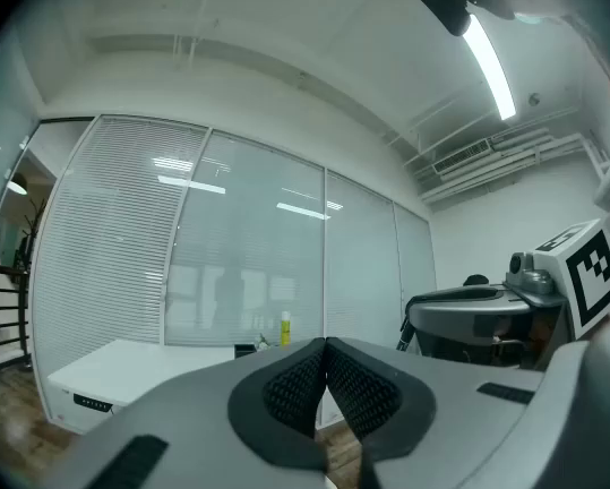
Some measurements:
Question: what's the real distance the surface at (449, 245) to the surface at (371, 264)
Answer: 1.88 m.

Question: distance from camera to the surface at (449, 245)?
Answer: 2.32 m.

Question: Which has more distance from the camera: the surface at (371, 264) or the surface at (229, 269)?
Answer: The surface at (371, 264).

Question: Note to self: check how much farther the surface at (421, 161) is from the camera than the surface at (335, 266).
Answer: 1.16 m.

